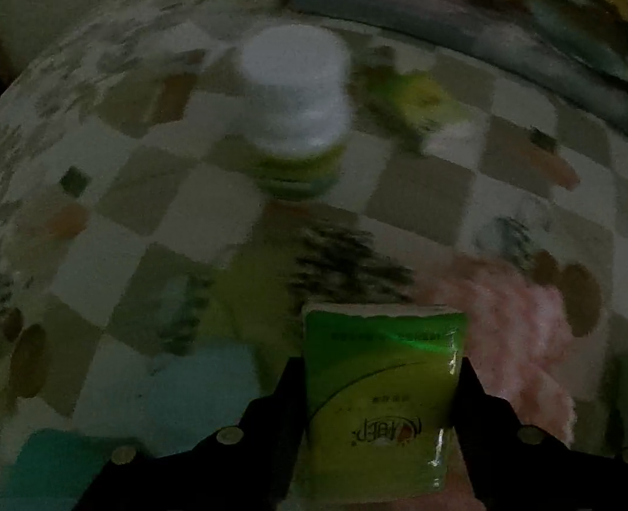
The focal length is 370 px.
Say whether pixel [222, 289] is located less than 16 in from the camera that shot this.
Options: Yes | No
Yes

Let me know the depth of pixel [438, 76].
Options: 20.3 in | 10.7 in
10.7 in

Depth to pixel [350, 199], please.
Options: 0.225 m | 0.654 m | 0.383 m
0.225 m

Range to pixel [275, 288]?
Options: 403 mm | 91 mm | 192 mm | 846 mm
192 mm

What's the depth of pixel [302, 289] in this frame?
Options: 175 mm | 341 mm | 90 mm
175 mm

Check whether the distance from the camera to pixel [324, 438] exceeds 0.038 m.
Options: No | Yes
Yes

